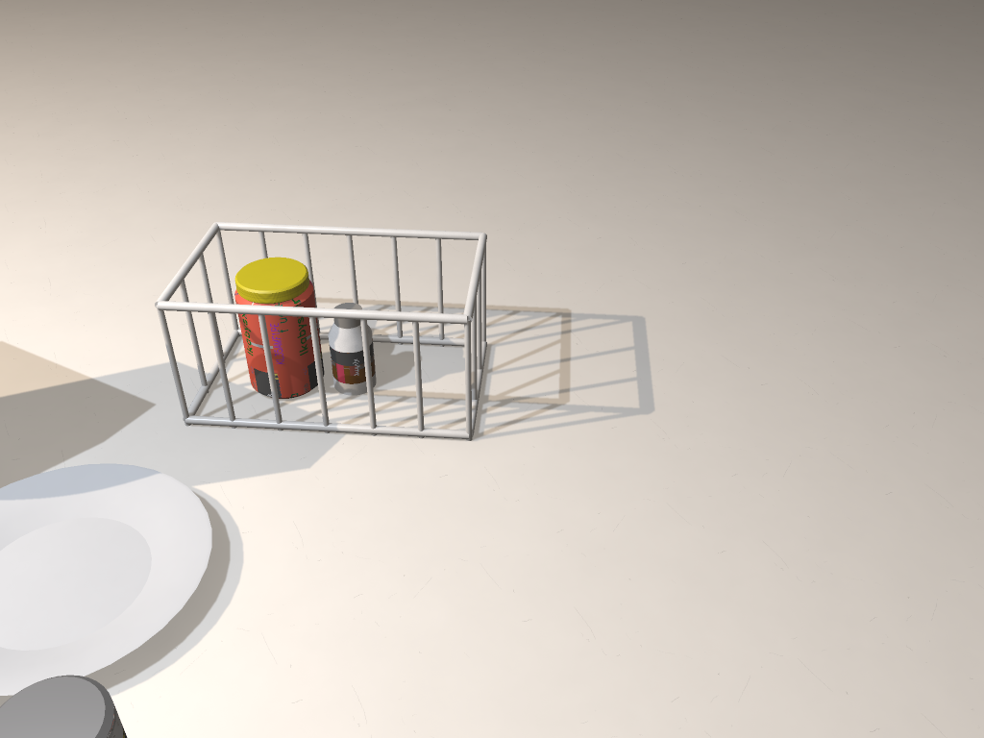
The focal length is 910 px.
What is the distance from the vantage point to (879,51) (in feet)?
6.541

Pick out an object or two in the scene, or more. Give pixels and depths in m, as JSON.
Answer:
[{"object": "bottle", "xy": [350, 354], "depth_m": 0.942}]

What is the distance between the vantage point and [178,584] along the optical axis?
740 millimetres

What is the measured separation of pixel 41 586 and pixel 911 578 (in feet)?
2.375

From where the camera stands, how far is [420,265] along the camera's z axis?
3.954ft

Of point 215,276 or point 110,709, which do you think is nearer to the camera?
point 110,709

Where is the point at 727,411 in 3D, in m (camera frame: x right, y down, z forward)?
(0.246, 0.045, 0.952)

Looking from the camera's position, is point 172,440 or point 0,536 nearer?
point 0,536

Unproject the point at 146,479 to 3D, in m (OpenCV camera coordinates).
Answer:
(-0.317, 0.102, 0.837)

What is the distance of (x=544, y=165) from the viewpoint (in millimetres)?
1477

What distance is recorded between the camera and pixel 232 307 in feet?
2.762

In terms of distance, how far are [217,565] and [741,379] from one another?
575mm

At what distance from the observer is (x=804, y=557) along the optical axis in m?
0.786

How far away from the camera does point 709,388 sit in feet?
3.232

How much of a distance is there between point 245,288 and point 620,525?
425 mm

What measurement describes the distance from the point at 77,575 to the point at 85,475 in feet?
0.369

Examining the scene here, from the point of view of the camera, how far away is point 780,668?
2.279 ft

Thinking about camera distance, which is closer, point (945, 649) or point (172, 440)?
point (945, 649)
